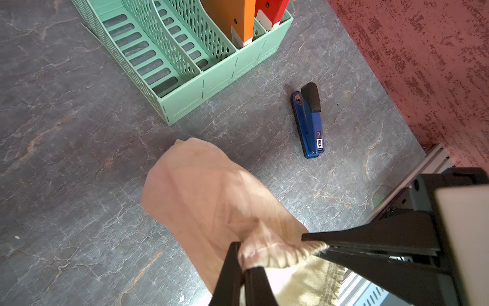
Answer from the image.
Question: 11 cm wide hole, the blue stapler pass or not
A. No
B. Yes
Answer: B

